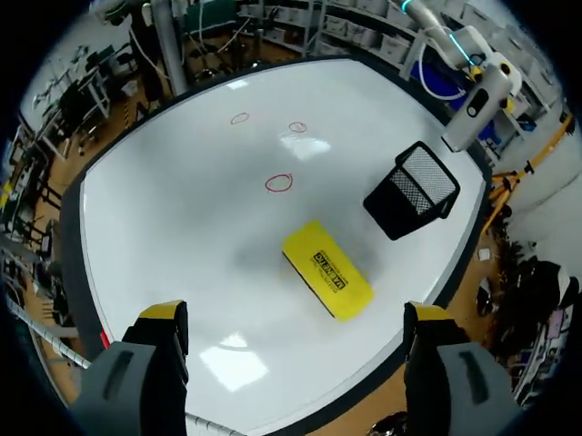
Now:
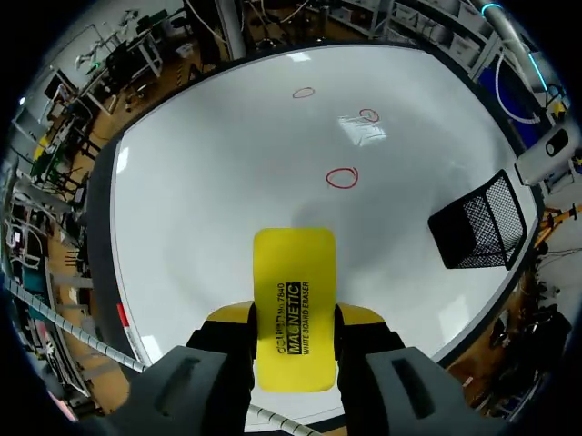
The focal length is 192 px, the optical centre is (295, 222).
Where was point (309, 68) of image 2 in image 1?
[245, 94]
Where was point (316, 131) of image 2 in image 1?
[252, 149]
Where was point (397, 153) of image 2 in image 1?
[326, 154]
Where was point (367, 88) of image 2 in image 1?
[296, 104]
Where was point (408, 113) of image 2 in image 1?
[335, 118]
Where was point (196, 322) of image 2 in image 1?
hidden
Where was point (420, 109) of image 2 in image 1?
[346, 112]
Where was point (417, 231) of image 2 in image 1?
[355, 214]
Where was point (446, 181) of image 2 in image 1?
[376, 168]
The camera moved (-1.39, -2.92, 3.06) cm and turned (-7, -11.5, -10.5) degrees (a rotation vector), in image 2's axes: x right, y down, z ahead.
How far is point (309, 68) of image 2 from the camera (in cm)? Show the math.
In image 1: (245, 94)
Lens distortion: too large to triangulate
Depth by eye ~ 26.3 cm
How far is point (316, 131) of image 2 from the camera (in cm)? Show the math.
In image 1: (252, 149)
Lens distortion: too large to triangulate
Depth by eye ~ 22.5 cm
